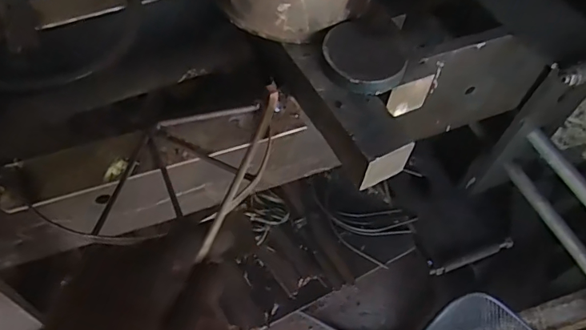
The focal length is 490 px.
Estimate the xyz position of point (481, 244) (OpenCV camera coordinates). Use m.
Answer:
(0.406, 0.172, 1.061)

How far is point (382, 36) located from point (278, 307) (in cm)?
63.7

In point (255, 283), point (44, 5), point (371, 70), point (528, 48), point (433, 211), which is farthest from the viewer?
point (433, 211)

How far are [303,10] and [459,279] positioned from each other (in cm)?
93.5

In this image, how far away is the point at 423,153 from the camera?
1.15 metres

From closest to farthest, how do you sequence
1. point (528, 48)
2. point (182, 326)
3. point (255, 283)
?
1. point (182, 326)
2. point (528, 48)
3. point (255, 283)

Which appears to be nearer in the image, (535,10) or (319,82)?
(319,82)

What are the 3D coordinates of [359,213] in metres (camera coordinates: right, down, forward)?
(0.146, 0.107, 1.089)

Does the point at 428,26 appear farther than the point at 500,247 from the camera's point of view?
No

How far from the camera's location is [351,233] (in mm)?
1048

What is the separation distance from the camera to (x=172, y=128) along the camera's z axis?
47.0 centimetres

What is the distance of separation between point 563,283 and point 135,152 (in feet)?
3.28

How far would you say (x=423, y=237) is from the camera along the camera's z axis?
108.3 cm

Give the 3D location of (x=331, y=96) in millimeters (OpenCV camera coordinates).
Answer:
(35, -63, 454)

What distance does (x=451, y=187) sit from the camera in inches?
43.10

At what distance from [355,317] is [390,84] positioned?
3.358 feet

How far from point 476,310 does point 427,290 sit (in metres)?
0.16

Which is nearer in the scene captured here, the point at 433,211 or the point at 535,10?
the point at 535,10

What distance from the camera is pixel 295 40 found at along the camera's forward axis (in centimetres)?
48.3

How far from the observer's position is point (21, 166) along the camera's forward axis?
0.44 meters

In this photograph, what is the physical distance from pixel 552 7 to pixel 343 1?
0.28 meters

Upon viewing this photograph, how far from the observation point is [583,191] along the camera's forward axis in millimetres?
743

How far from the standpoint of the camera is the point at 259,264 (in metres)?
0.99
